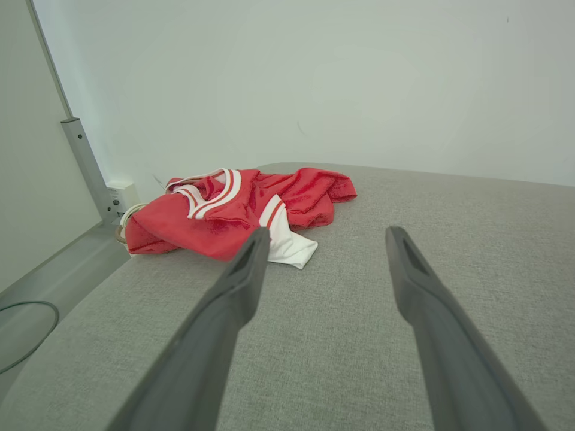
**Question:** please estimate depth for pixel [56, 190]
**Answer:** Around 76.8 centimetres

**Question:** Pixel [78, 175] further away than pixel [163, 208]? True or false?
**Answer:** True

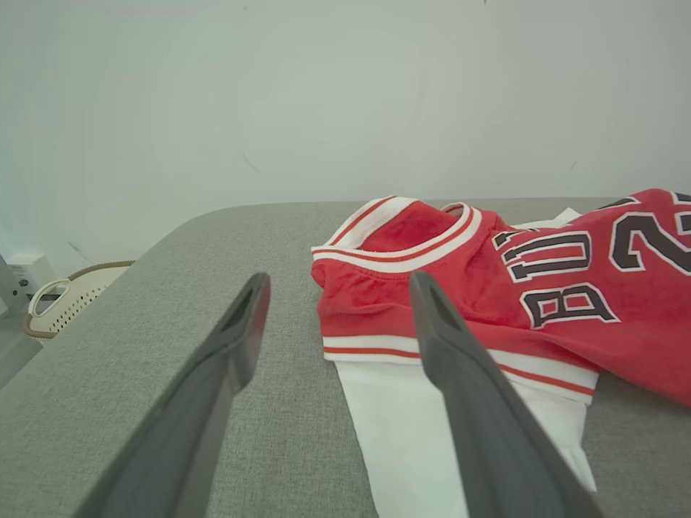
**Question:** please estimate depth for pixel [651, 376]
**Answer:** Around 17.7 centimetres

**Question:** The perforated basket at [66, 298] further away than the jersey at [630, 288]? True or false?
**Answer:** True

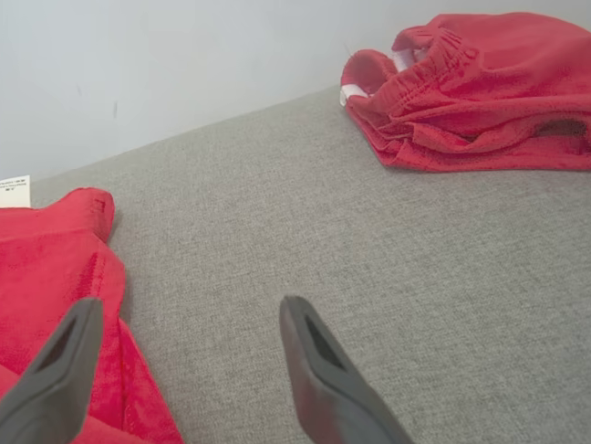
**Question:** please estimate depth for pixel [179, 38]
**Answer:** Around 51.1 centimetres

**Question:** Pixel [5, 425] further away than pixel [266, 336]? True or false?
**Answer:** False

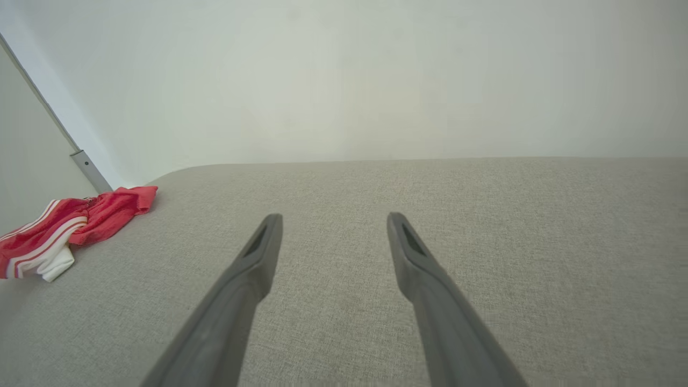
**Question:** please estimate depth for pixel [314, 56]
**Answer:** Around 49.3 centimetres

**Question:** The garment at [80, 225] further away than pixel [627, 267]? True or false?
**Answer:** True

